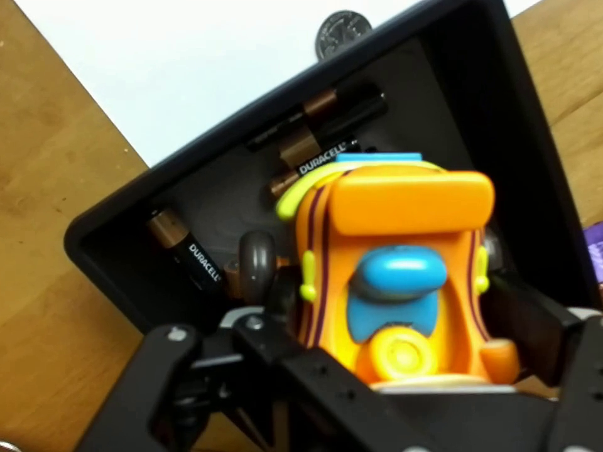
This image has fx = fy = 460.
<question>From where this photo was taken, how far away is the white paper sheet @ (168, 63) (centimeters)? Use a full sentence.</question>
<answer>The range from the camera to the white paper sheet @ (168, 63) is 18.6 cm.</answer>
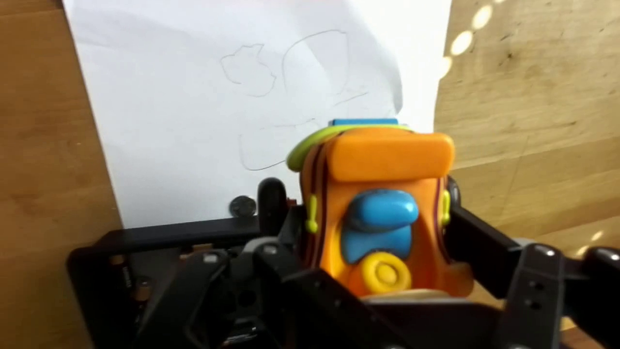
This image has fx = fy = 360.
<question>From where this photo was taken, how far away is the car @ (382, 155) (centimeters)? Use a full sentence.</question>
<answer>The range from the camera to the car @ (382, 155) is 13.1 cm.</answer>
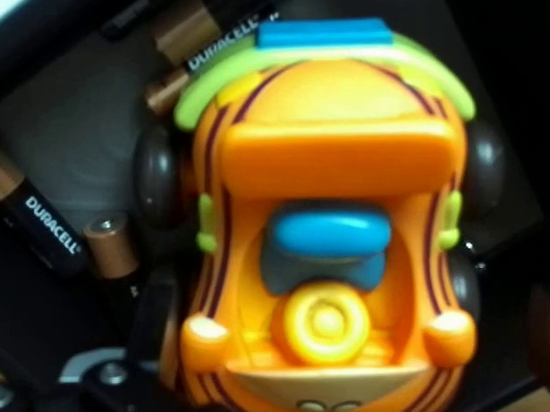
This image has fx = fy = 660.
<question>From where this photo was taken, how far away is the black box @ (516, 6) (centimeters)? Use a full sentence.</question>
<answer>The range from the camera to the black box @ (516, 6) is 17.3 cm.</answer>
